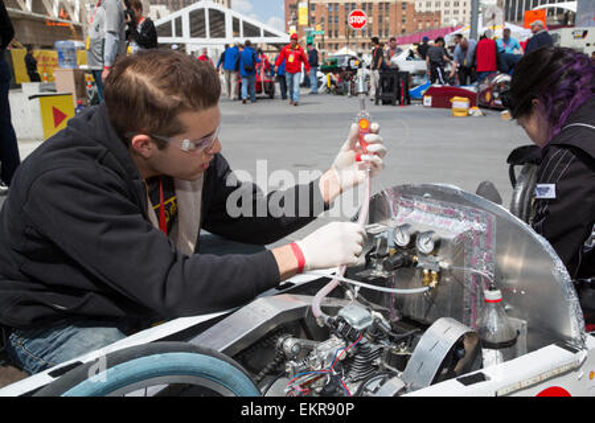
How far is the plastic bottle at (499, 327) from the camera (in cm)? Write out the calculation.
Edge pixels: (489, 288), (502, 362)
Physical span ~ 23.6 cm
Apparent span = sqrt((502 - 489)**2 + (362 - 288)**2) = 75 px
Focal length ~ 490 px
Distance from the camera = focal length * physical span / apparent span = 490 * 23.6 / 75 = 154.2 cm
